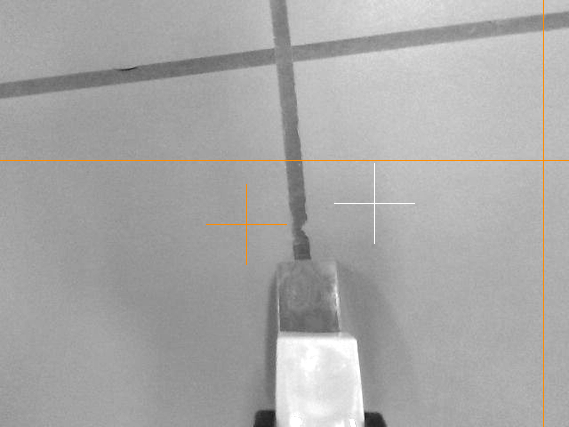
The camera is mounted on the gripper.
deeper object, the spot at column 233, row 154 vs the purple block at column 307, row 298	The spot at column 233, row 154.
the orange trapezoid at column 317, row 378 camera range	16 cm.
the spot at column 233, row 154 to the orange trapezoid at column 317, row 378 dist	14 cm.
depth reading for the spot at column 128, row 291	24 cm.
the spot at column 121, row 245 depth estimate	24 cm.
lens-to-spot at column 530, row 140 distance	23 cm.
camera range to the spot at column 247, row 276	23 cm.
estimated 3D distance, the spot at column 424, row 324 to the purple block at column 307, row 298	7 cm.
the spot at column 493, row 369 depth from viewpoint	22 cm.
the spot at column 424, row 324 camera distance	22 cm.
